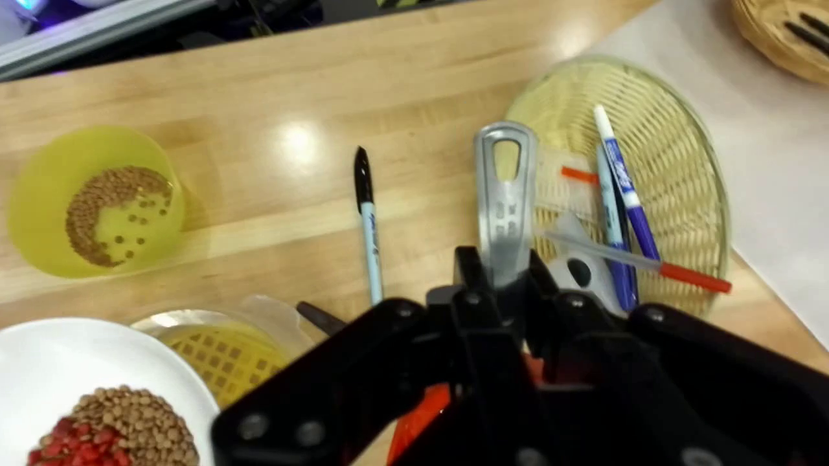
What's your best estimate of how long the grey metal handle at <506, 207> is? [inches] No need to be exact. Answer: I make the grey metal handle at <506, 207> about 2in.
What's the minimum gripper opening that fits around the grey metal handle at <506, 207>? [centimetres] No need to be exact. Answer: My estimate is 2cm.
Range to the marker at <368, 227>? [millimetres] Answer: Close to 375mm.
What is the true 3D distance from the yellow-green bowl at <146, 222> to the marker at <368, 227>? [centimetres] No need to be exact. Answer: I'd say 18cm.
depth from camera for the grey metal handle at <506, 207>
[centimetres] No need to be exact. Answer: Depth: 15cm.
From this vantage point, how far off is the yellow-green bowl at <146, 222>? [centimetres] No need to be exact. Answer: I'd estimate 38cm.
